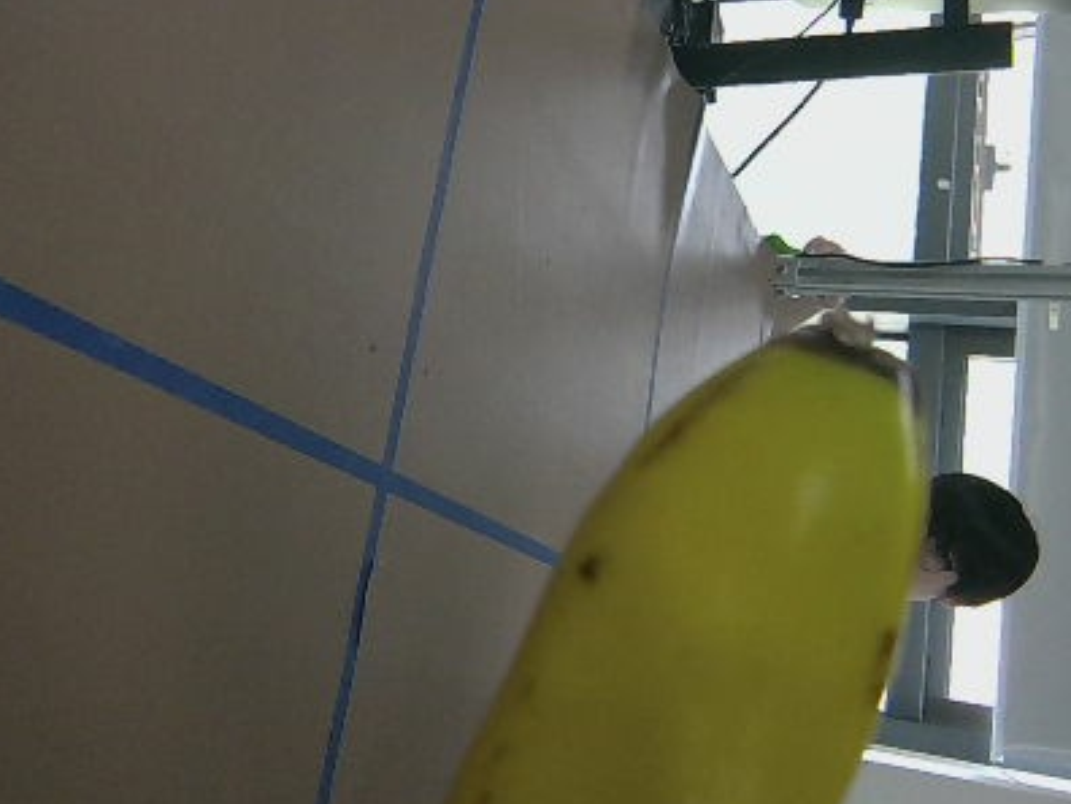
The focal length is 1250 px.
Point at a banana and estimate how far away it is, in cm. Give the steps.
Position in the image: (661, 759)
Edge pixels: (551, 584), (872, 726)
Span in pixels = sqrt((872 - 551)**2 + (726 - 584)**2) = 351 px
Real span ~ 3.5 cm
Depth = focal length * real span / span in pixels = 1250 * 3.5 / 351 = 12.5 cm
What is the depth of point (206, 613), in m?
0.455
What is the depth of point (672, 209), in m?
0.971
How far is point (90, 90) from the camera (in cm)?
39.1
